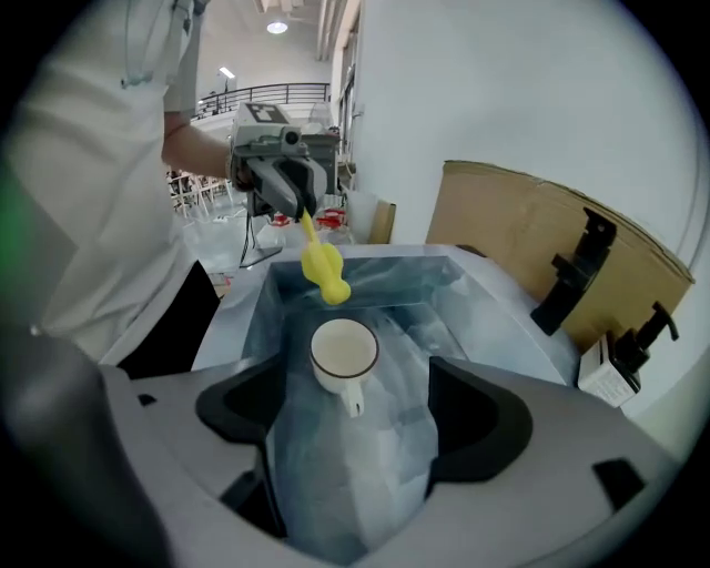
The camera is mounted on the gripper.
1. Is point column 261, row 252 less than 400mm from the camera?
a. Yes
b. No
a
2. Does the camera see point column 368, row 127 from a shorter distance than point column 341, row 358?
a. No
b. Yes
a
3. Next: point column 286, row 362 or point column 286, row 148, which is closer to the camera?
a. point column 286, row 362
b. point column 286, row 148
b
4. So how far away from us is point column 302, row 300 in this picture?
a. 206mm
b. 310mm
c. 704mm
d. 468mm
b
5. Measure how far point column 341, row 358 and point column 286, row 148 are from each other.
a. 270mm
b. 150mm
a
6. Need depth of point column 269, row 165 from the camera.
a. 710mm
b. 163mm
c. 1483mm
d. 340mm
b
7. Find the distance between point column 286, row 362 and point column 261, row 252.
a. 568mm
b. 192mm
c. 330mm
b
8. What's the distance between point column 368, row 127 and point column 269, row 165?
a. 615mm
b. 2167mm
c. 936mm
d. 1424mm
d
